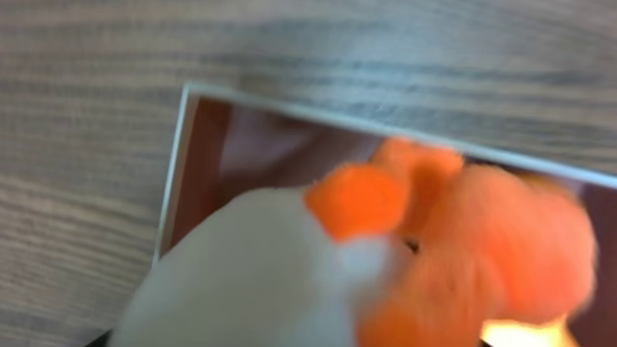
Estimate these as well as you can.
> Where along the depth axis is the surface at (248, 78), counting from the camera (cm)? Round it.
The surface at (248, 78) sits about 20 centimeters away.
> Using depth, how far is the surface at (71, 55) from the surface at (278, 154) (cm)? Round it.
Straight line: 11 centimeters.
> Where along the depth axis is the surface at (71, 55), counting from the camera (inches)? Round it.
I'd estimate 8 inches.
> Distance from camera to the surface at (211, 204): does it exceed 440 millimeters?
no
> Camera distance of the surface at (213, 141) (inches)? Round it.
Somewhere near 8 inches.
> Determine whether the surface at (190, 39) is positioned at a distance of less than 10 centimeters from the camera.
no
